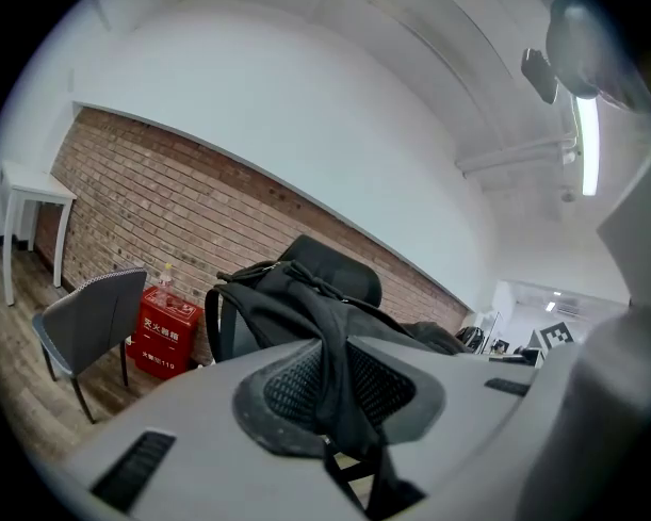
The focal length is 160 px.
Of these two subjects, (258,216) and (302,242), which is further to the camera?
(258,216)

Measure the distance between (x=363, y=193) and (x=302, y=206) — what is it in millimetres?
402

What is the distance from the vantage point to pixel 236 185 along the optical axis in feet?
2.705

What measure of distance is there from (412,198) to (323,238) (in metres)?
0.779

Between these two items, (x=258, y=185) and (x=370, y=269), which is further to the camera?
(x=258, y=185)

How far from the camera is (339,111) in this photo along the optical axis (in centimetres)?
82.4

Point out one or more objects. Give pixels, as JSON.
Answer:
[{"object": "black shoulder strap", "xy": [346, 400]}]

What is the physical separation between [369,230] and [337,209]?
0.259 metres

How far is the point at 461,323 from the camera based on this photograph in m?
2.009

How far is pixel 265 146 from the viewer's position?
2.403 feet

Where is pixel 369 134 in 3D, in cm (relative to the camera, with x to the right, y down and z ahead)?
(29.6, -87.2, 91.9)

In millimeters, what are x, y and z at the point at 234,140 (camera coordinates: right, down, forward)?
(-484, -637, 671)

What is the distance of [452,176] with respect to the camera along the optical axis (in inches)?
51.01

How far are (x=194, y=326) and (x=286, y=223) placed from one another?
2.670 feet

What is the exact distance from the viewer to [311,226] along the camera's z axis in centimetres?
101.2

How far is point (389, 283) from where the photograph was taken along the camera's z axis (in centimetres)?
130.1

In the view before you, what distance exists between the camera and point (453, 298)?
1766mm

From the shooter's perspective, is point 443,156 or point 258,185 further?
point 443,156
